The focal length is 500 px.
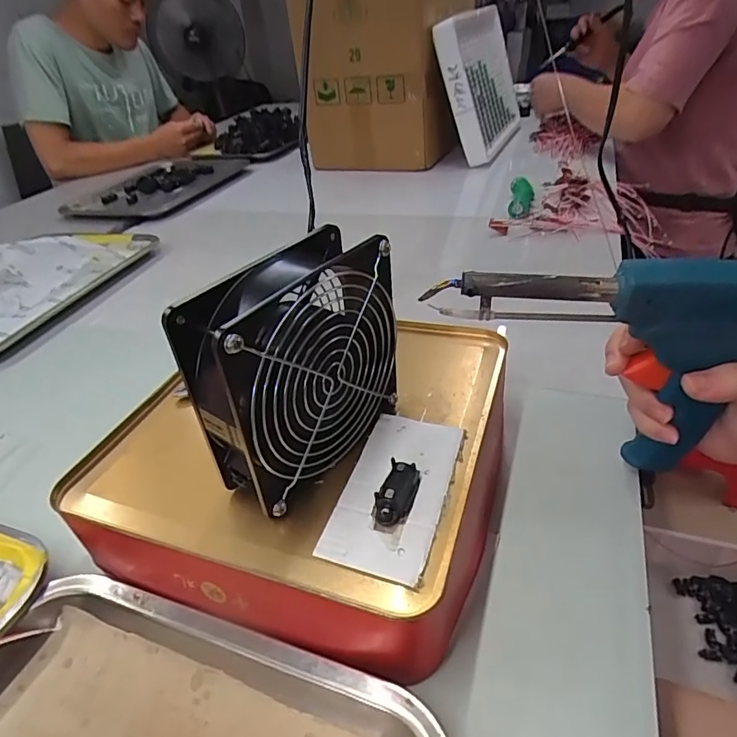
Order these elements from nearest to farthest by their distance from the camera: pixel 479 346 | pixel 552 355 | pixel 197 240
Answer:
pixel 479 346 < pixel 552 355 < pixel 197 240

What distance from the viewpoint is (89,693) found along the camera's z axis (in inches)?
10.20

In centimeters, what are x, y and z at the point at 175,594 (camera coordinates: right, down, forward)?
(-10.9, 12.7, 27.9)

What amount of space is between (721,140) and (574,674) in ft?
2.99

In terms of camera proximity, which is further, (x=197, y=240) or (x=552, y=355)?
(x=197, y=240)

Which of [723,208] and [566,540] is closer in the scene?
[566,540]

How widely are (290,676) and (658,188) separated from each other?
951 mm

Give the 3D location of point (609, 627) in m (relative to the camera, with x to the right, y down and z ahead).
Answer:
(0.127, 0.137, 0.262)

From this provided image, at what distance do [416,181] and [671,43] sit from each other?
43.9 centimetres

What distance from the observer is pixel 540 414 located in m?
0.41

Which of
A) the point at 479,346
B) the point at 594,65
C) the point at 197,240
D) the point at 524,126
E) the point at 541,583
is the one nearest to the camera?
the point at 541,583

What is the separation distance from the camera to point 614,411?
0.40m

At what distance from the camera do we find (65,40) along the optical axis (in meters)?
1.09

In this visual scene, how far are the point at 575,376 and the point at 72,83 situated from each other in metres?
1.30

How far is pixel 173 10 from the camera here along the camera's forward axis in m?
2.28

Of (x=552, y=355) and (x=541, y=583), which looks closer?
(x=541, y=583)

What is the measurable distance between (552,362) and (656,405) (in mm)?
133

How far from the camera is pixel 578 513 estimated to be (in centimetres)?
32.2

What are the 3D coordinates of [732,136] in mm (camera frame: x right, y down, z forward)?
(597, -381, 815)

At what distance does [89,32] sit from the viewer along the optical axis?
1.12m

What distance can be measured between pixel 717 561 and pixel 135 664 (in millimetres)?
1127

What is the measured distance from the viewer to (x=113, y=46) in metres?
1.19

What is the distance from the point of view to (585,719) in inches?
9.07
